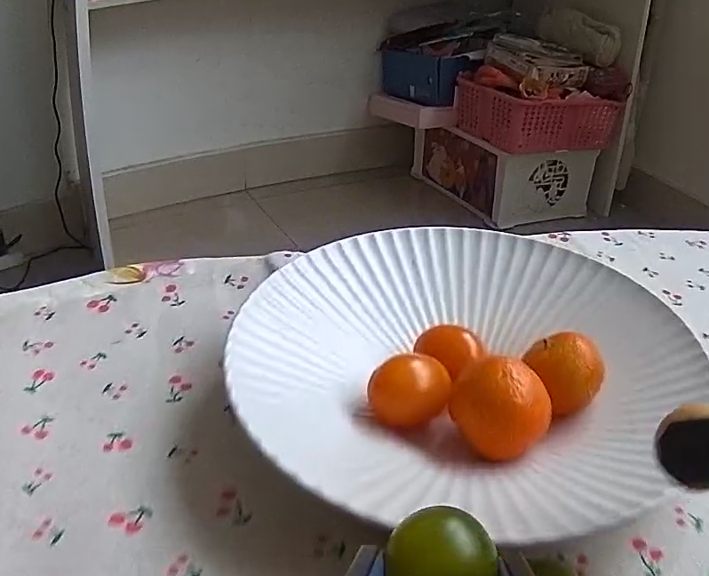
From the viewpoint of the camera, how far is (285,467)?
210 millimetres

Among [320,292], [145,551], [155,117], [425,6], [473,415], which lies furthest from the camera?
[425,6]

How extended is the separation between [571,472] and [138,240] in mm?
1069

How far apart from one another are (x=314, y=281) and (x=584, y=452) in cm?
15.1

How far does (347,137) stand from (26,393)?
1199 mm

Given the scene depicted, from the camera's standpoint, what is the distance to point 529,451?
26.1cm

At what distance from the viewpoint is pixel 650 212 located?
4.226 ft

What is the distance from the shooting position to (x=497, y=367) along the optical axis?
25.3 cm

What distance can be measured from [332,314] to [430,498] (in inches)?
4.72

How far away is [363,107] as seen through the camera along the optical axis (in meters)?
1.425

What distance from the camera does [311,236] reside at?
1189 millimetres

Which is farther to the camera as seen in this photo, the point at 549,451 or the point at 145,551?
the point at 549,451

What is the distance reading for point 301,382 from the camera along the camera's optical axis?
0.274 meters

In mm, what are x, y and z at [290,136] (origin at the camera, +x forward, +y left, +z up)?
(1383, 138, 324)

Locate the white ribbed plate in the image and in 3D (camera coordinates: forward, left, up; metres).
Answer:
(301, 338), at (0.297, 0.024, -0.022)

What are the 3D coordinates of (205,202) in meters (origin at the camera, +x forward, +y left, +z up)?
(1.321, 0.302, 0.180)

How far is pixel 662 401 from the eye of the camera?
0.846ft

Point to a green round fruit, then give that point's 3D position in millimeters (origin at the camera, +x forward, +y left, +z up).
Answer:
[441,562], at (134, -18, -59)

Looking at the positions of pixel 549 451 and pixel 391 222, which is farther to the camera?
pixel 391 222
